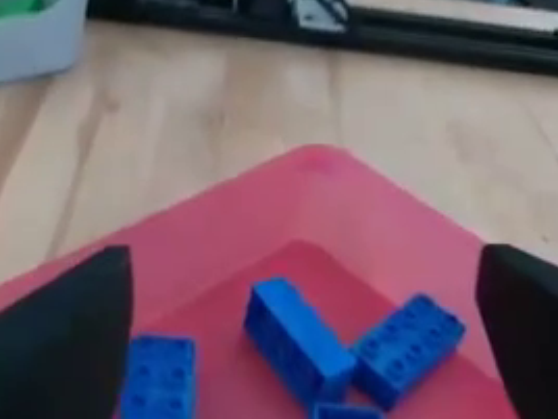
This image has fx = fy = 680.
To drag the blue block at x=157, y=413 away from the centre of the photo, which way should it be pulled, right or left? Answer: Left.
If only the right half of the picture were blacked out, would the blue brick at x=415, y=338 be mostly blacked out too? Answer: Yes.
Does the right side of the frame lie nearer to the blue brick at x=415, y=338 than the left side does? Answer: Yes.
